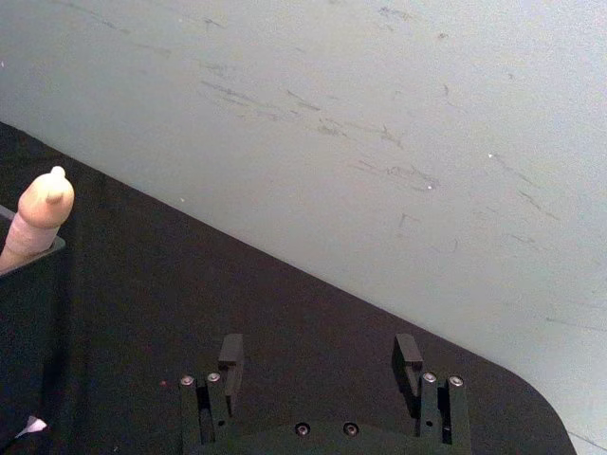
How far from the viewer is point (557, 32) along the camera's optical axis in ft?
1.006

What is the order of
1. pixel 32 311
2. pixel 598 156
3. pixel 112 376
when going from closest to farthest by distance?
1. pixel 32 311
2. pixel 112 376
3. pixel 598 156

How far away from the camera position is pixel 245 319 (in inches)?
13.42

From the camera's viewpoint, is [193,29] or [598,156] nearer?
[598,156]

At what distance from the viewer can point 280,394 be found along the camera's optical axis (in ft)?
0.935

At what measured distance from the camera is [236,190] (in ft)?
1.455

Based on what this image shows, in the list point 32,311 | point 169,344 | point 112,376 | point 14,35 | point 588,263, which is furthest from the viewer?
point 14,35

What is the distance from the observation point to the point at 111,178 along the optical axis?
18.51 inches

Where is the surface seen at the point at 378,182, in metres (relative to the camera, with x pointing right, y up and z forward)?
(0.081, 0.048, 0.393)

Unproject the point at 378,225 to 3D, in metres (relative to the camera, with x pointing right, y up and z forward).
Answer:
(0.085, 0.003, 0.409)

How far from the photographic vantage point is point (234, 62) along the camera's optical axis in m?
0.392

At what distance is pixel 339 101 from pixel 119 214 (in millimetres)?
267

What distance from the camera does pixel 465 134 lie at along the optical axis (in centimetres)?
35.3

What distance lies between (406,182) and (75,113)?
0.416 m

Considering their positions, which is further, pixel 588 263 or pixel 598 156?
pixel 588 263

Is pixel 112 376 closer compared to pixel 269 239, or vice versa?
pixel 112 376

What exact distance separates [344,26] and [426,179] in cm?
16.8

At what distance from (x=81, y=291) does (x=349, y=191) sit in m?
0.269

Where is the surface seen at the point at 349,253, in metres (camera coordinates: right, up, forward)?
(0.055, -0.030, 0.431)

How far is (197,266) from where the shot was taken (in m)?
0.382

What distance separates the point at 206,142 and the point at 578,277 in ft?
1.376

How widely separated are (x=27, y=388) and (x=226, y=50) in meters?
0.341

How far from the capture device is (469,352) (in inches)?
16.58
